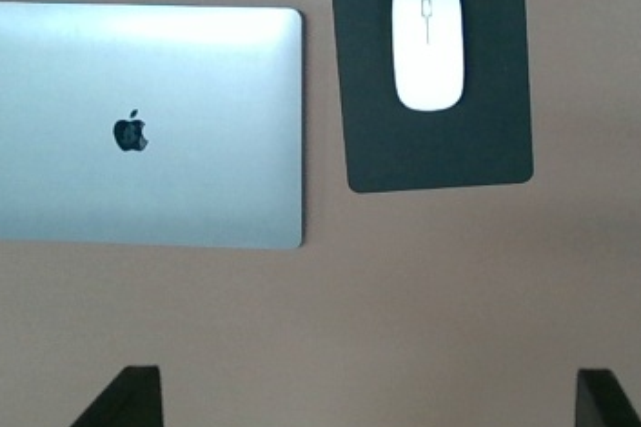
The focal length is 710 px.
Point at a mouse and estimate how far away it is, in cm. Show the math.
Pixel: (425, 4)
Endpoints: (393, 43), (462, 43)
Size in the image = 462 - 393 = 69 px
True size ≈ 5.7 cm
Depth = focal length * true size / size in the image = 710 * 5.7 / 69 = 58.7 cm
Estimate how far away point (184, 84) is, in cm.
60.7
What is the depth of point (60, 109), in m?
0.613
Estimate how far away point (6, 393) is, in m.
0.666
